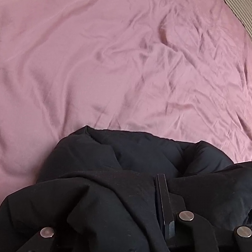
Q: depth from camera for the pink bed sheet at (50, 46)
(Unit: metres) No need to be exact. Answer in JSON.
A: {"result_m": 0.20}
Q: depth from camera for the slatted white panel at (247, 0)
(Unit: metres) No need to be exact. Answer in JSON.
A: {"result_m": 0.79}
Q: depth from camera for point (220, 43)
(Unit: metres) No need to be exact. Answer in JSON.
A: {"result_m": 0.54}
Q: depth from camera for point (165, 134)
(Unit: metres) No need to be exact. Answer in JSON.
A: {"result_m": 0.29}
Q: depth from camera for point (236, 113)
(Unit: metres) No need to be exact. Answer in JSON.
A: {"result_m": 0.48}
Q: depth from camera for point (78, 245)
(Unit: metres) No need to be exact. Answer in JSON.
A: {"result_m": 0.06}
